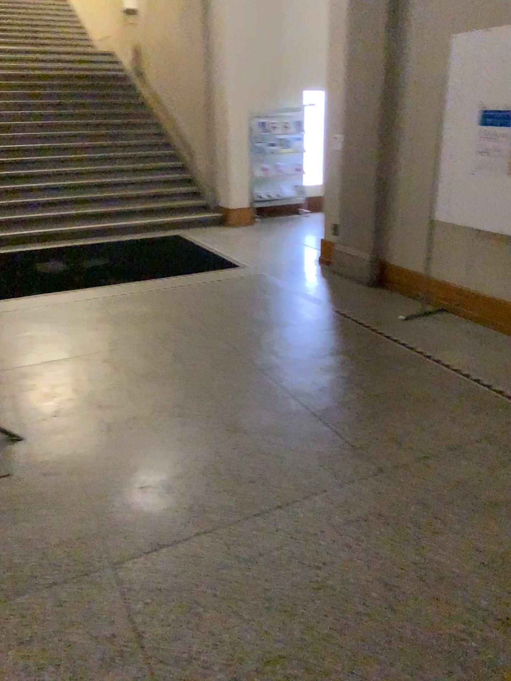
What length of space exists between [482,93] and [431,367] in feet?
5.76

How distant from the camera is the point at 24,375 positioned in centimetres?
351

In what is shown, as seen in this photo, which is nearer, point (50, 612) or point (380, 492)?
point (50, 612)

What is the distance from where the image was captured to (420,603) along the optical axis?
5.99ft

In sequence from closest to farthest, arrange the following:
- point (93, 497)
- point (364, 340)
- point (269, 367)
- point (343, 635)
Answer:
point (343, 635) < point (93, 497) < point (269, 367) < point (364, 340)

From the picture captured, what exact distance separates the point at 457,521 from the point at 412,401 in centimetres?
97

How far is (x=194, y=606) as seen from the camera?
72.0 inches

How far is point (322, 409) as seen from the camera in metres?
3.03

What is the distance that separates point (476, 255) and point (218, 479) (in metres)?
2.60

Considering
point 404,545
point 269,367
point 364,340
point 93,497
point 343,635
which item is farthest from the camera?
point 364,340

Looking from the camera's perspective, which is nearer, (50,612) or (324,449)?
(50,612)

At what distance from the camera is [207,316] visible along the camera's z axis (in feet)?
14.6

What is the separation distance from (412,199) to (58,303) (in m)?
3.14

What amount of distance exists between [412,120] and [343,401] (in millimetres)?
2656

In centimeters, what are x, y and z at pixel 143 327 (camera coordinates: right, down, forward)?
(-84, -4, 427)

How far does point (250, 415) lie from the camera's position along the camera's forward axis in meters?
3.00

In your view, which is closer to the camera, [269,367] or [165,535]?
[165,535]

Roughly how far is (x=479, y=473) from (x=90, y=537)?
165cm

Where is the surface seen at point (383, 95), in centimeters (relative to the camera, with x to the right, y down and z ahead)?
(109, -200, 475)

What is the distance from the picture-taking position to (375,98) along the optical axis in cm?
477

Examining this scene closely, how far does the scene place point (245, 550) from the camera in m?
2.06

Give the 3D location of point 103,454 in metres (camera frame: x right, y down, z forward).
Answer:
(-0.71, 0.58, 2.66)

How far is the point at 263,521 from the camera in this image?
2.21 metres
